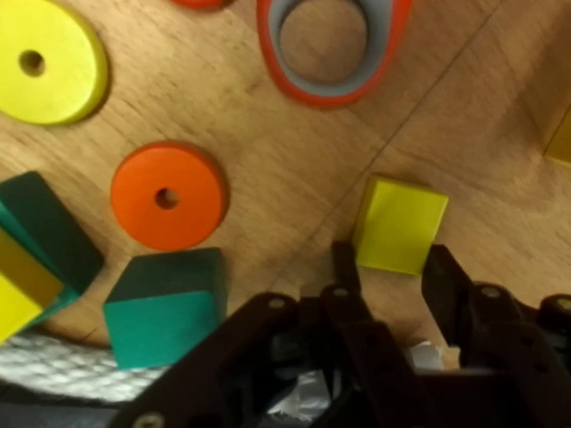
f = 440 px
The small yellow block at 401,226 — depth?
Depth: 15.6 centimeters.
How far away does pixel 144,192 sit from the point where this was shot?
14.6 centimeters.
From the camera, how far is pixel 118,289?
Close to 13.9 centimeters.
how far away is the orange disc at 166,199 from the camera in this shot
15.4 centimeters from the camera.
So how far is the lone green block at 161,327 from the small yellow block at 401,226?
Roughly 8.8 centimeters in a straight line.
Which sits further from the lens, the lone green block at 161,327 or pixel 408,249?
Looks like pixel 408,249.
